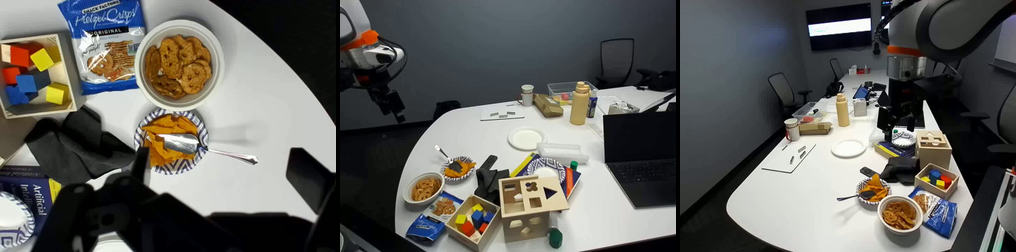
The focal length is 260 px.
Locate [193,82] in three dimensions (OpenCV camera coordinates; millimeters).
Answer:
(47, -77, 461)

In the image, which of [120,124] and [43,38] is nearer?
[43,38]

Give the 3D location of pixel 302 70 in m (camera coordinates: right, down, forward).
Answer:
(0.583, -0.241, 1.111)

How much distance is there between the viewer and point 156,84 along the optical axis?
0.47 m

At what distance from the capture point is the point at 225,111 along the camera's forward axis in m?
0.53

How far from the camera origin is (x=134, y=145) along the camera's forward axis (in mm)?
521

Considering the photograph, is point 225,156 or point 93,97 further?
point 225,156

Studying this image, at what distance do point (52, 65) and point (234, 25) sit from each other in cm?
32.9

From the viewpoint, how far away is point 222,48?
47.8cm

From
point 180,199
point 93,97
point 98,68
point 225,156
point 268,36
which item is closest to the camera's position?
point 98,68

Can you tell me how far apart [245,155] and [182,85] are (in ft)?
0.64

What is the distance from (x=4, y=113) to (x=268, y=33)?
98.8cm

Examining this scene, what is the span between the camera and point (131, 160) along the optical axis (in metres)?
0.54

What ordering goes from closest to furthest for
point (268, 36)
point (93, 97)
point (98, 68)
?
point (98, 68) < point (93, 97) < point (268, 36)

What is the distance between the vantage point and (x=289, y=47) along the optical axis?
1.08m

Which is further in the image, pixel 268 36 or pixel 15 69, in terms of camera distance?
pixel 268 36

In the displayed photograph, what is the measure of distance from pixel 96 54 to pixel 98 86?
0.197 feet

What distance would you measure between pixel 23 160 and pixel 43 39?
280 mm

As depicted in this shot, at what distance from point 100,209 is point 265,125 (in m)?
0.49

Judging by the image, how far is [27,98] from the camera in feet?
1.55

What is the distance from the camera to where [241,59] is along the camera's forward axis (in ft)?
1.59

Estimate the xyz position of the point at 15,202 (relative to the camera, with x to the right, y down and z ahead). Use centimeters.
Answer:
(-30.3, 15.1, 51.2)

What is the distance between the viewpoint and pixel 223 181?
59.9 cm
